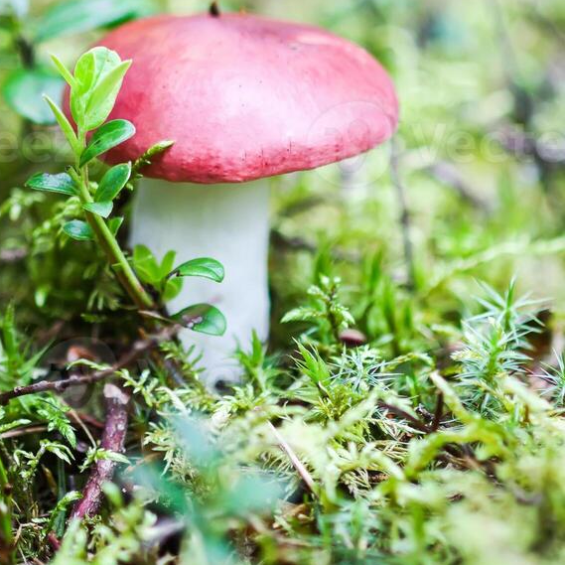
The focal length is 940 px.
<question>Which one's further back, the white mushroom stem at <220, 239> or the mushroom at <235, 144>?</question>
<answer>the white mushroom stem</answer>
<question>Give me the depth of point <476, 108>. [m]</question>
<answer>0.327 m</answer>
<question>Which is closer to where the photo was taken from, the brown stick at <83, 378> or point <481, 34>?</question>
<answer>the brown stick at <83, 378></answer>
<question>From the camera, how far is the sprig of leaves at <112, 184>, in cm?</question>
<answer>17.1 cm</answer>
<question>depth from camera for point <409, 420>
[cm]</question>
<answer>17.8 cm</answer>
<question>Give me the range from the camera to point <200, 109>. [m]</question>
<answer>0.177 m</answer>
